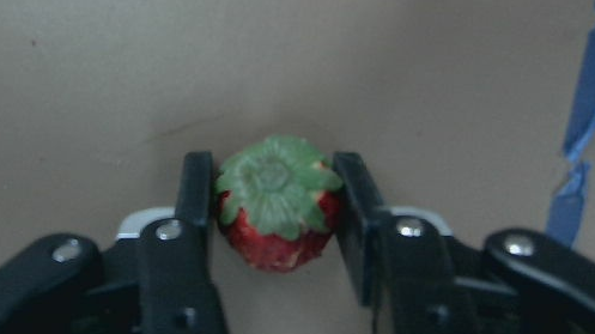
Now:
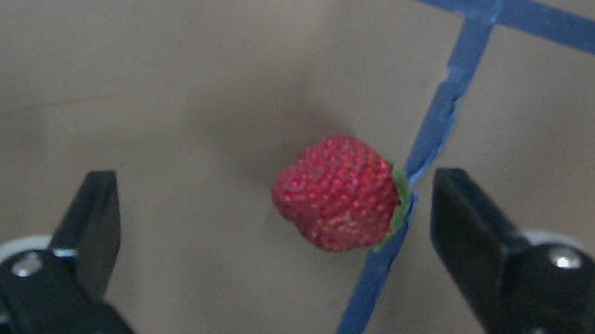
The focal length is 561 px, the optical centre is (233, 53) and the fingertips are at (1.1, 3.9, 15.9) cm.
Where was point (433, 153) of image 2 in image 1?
out of view
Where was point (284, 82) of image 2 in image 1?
[404, 65]
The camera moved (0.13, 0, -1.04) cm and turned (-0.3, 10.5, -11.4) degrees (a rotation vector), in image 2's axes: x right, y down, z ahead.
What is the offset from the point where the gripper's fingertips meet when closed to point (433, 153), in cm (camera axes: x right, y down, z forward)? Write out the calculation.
Match in image 1: out of view, so can't triangulate
Depth by eye ≈ 17.6 cm
Right of the camera = (x − centre x) × depth / focal length = (433 − 233) × 17.6 / 561 = 6.3 cm
Down from the camera = (y − centre y) × depth / focal length = (153 − 53) × 17.6 / 561 = 3.1 cm
Offset = (right, down, depth) − fingertips = (6.3, 3.1, 17.6) − (1.1, 3.9, 15.9) = (5.2, -0.8, 1.7) cm
Between the fingers? no
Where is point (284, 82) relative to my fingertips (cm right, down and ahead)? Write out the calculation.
Match in image 1: (404, 65)
Lens distortion: small
With the camera's turn undone = (404, 65) rotated by (0.3, -10.5, 11.4) degrees = (292, 84)
Disparity in x = 292 − 284 = 8 px, too small to triangulate
Depth by eye ≈ 16.5 cm
Right of the camera = (x − centre x) × depth / focal length = (284 − 233) × 16.5 / 561 = 1.5 cm
Down from the camera = (y − centre y) × depth / focal length = (82 − 53) × 16.5 / 561 = 0.9 cm
Offset = (right, down, depth) − fingertips = (1.5, 0.9, 16.5) − (1.1, 3.9, 15.9) = (0.4, -3.0, 0.6) cm
Between the fingers? no
